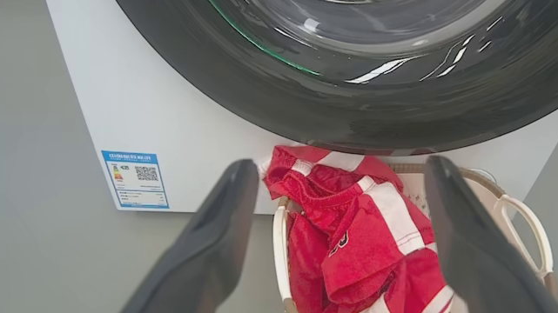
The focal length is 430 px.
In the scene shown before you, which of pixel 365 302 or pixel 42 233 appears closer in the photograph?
pixel 365 302

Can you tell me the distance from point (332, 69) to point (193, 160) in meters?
0.238

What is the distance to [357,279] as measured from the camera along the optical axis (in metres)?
0.429

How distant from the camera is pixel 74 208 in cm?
66.5

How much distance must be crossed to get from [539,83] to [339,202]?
237 millimetres

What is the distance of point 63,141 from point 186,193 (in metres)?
0.291

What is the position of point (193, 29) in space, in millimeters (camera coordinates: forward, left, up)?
(393, 78, 118)

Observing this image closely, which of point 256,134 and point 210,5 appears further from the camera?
point 256,134

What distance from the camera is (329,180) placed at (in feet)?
1.641

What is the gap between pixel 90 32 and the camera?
0.442 m

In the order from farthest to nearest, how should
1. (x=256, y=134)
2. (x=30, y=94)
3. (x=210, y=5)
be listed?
(x=30, y=94), (x=256, y=134), (x=210, y=5)

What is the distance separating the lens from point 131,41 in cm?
44.4

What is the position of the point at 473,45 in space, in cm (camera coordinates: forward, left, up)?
(37.7, -18.8, 10.6)

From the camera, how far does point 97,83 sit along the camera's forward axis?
19.23 inches

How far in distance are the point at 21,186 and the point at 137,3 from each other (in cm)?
44.5

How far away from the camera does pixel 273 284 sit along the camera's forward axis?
1.887ft

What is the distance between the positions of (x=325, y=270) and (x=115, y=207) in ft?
1.176

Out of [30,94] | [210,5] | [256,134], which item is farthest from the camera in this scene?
[30,94]

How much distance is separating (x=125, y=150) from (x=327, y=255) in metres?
0.285

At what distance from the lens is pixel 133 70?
1.545 feet

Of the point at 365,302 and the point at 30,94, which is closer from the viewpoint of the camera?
the point at 365,302

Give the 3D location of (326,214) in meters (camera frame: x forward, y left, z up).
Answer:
(0.477, -0.054, -0.064)

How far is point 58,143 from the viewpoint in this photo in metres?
0.762
